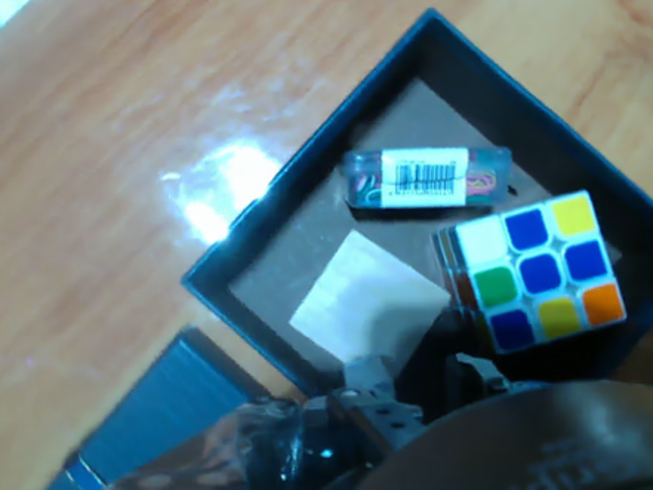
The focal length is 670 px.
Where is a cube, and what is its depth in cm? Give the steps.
Pixel: (524, 259)
Endpoints: (510, 211), (548, 341)
Span in the image = √((548 - 510)² + (341 - 211)²) = 135 px
True span ≈ 5.4 cm
Depth = focal length × true span / span in the image = 670 × 5.4 / 135 = 26.8 cm
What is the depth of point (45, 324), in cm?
33.3
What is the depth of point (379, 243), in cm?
33.0
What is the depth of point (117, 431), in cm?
29.7
